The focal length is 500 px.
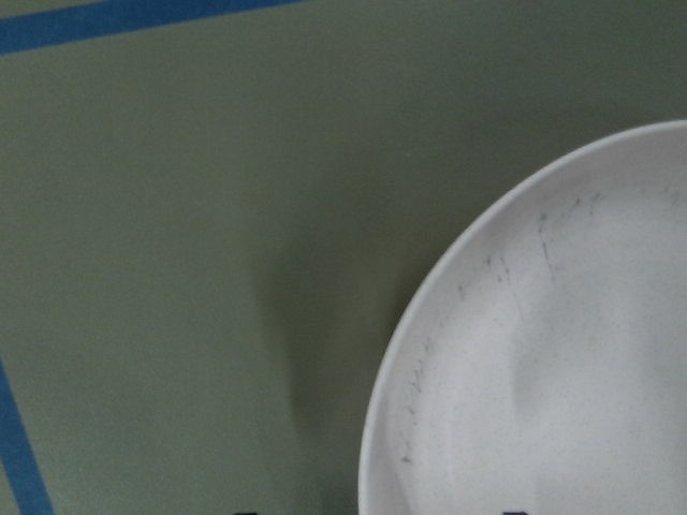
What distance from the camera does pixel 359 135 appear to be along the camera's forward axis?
0.166 meters

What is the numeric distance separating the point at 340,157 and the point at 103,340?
0.098 meters

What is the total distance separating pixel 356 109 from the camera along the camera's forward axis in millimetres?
165

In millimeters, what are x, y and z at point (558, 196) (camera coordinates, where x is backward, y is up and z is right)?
(-164, 21, 70)

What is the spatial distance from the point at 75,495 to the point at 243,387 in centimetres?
6.5

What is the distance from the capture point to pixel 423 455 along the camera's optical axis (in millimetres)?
173

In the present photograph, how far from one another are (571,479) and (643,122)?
0.134 m

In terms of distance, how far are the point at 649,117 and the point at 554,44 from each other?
4.6cm

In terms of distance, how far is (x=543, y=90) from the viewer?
17.5 cm

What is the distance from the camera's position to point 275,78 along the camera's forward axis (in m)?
0.160

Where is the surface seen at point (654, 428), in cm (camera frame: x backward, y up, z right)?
(-19.0, -6.4, 11.9)

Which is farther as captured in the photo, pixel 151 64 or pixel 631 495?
pixel 631 495

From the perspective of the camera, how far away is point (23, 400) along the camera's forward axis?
15.9cm

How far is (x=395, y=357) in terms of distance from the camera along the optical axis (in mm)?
147

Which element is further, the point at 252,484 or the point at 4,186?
the point at 252,484

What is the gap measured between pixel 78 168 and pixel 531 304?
0.512ft

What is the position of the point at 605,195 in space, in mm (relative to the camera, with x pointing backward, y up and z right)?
(-170, 22, 89)

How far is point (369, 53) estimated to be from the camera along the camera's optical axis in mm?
164

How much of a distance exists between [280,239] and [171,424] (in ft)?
0.236

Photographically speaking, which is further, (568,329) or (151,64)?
(568,329)

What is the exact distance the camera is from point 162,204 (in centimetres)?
15.9
